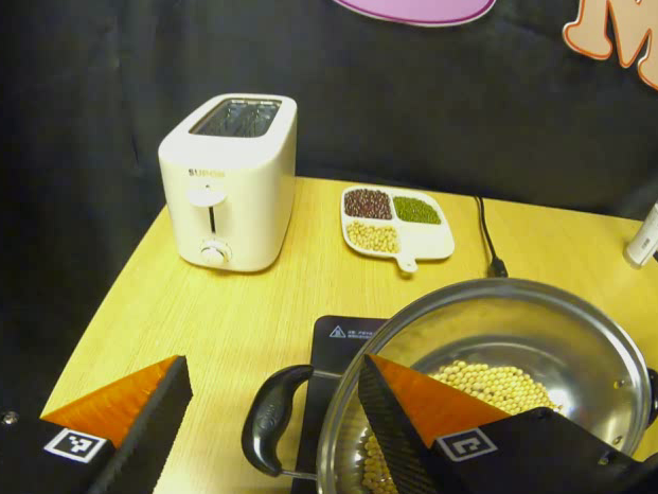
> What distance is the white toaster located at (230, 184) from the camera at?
0.312 meters.
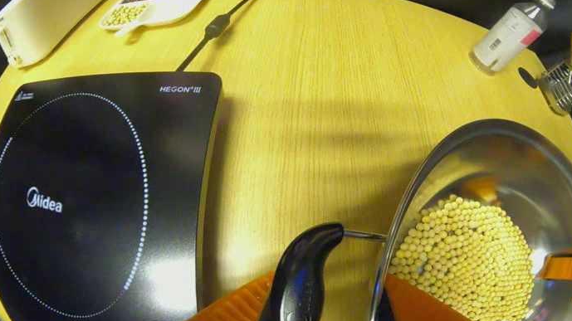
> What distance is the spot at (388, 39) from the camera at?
0.328 meters.
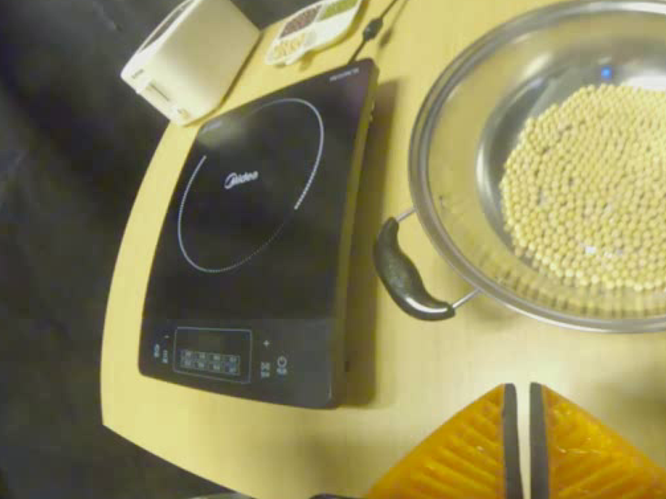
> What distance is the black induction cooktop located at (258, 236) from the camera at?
0.372 meters.
